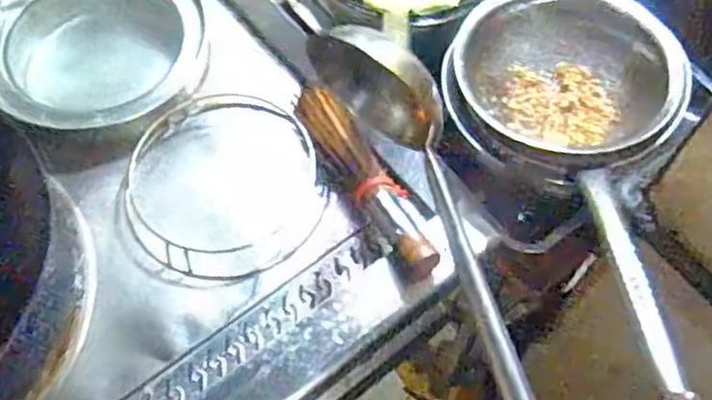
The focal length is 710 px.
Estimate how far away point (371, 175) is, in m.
0.810
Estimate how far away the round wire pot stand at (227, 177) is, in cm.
88.3
